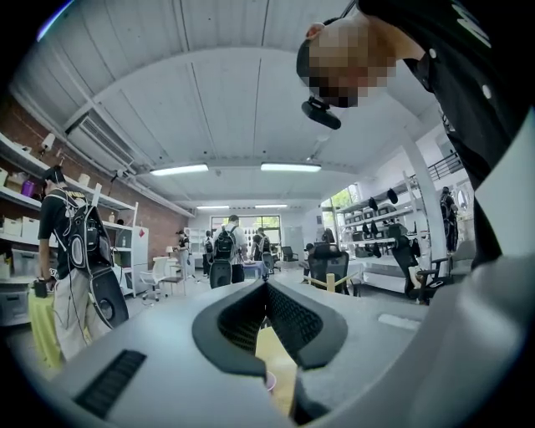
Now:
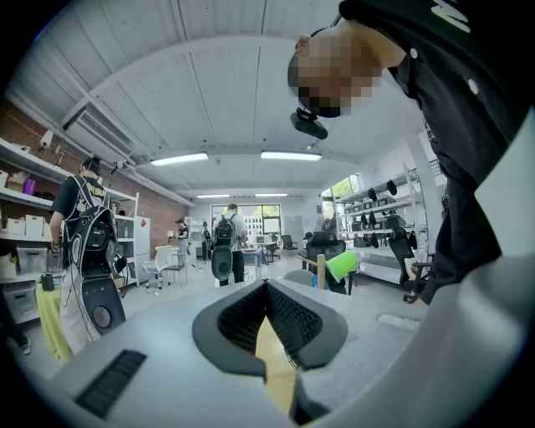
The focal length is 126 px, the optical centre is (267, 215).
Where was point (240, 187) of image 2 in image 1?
[240, 198]
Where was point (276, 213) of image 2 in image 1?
[276, 224]
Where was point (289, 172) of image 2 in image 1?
[289, 183]
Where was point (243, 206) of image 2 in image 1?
[243, 217]
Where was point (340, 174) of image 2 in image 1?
[339, 184]
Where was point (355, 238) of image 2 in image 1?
[357, 248]
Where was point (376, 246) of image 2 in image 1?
[379, 255]
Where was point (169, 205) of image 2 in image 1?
[168, 215]
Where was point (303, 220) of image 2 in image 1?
[303, 230]
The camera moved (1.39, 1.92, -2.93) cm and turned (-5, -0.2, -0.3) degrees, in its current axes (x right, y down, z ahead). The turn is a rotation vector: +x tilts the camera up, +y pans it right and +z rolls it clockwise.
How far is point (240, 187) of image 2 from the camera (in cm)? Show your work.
Match in image 1: (240, 198)
Lens distortion: small
Without the rotation = (240, 198) rotated by (5, 0.2, 0.3) degrees = (240, 187)
Shift in x = 240 - 240 = 0 px, too small to triangulate
Depth: about 443.5 cm
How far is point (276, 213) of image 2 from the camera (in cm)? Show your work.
Match in image 1: (276, 224)
Lens distortion: small
Without the rotation = (276, 224) rotated by (5, 0.2, 0.3) degrees = (276, 213)
Shift in x = 276 - 276 = 0 px, too small to triangulate
Depth: about 577.0 cm
